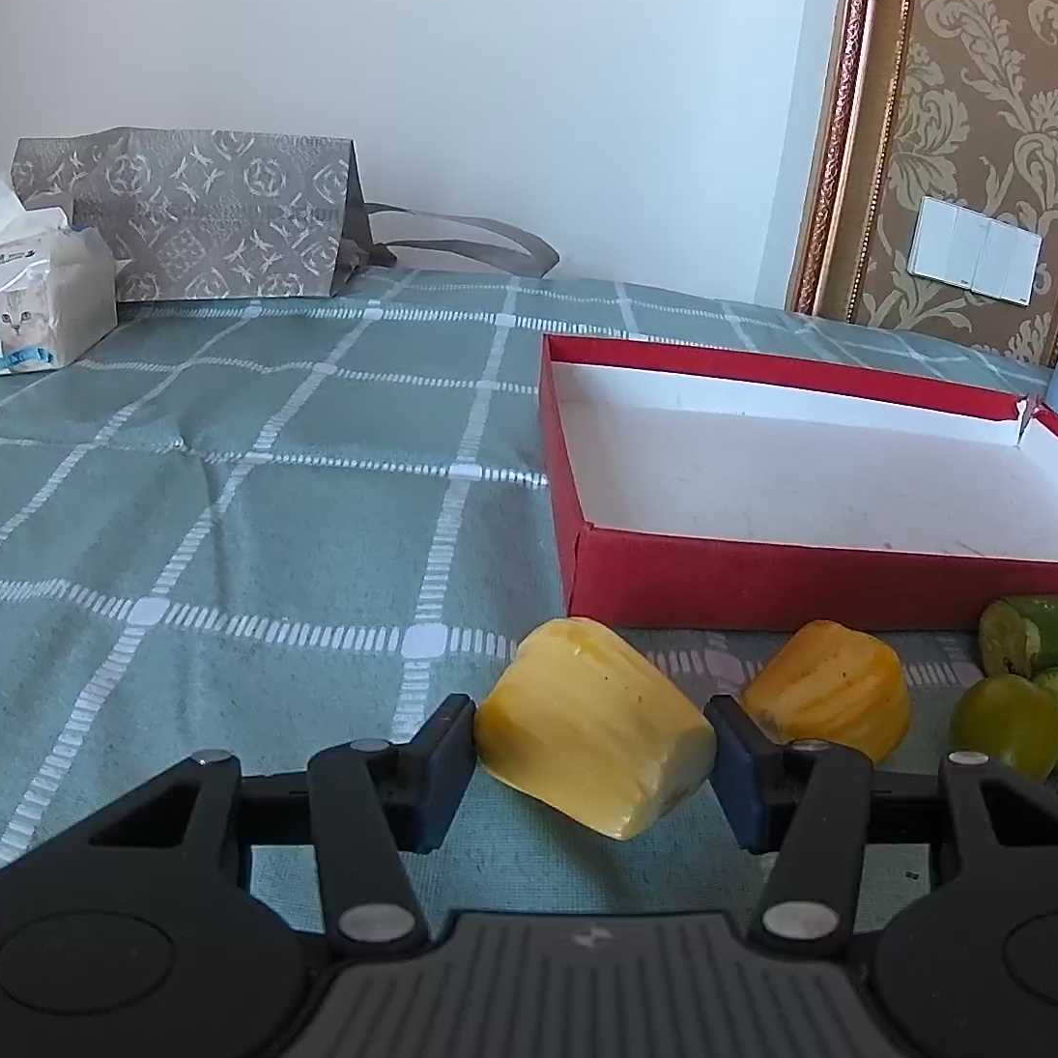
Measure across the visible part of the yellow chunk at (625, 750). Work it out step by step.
True span ≈ 4.2 cm
Endpoints: (503, 671), (692, 793)
Apparent span = √((692 − 503)² + (793 − 671)²) = 225 px
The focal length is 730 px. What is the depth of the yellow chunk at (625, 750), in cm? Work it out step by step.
Depth = focal length × true span / apparent span = 730 × 4.2 / 225 = 13.6 cm
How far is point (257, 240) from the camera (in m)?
0.44
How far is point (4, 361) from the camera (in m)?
0.33
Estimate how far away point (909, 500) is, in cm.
32.1
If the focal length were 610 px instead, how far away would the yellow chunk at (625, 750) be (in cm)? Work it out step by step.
Depth = focal length × true span / apparent span = 610 × 4.2 / 225 = 11.4 cm
